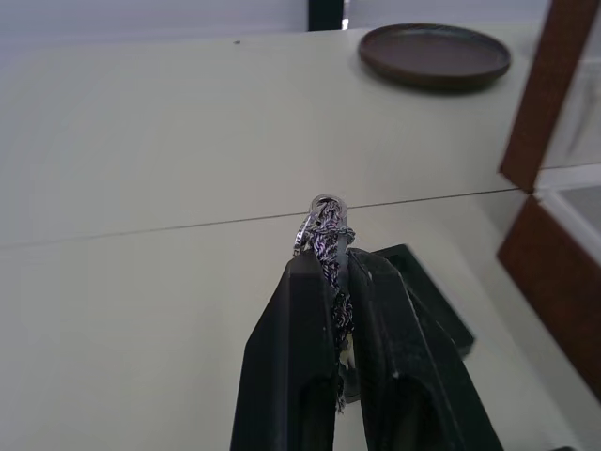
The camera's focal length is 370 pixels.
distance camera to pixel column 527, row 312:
20.3 cm
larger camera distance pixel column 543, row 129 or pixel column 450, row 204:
Pixel column 450, row 204
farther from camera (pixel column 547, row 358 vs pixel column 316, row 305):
Pixel column 547, row 358
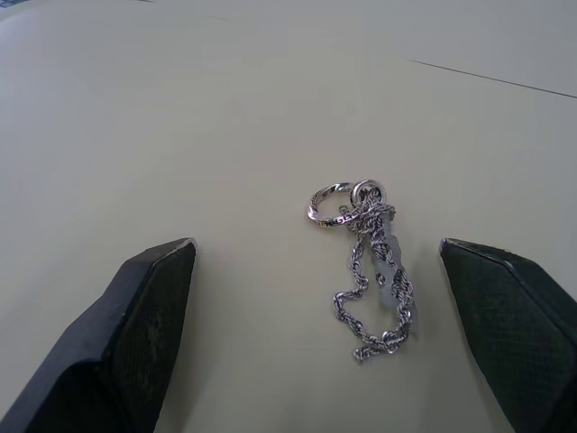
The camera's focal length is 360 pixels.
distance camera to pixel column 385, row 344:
9.3 cm
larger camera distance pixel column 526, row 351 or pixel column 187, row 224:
Pixel column 187, row 224
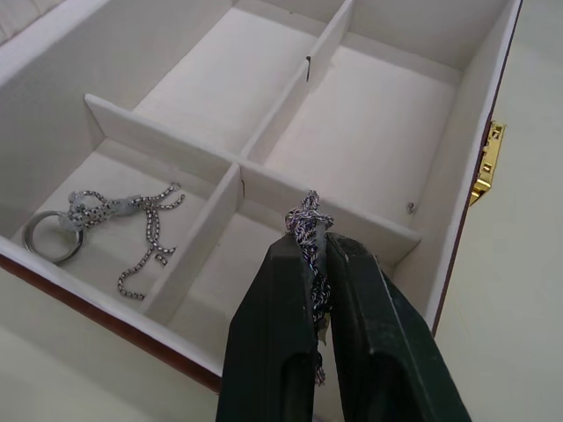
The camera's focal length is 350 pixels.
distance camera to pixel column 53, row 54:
13.8 cm
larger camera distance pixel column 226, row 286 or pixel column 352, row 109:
Pixel column 352, row 109
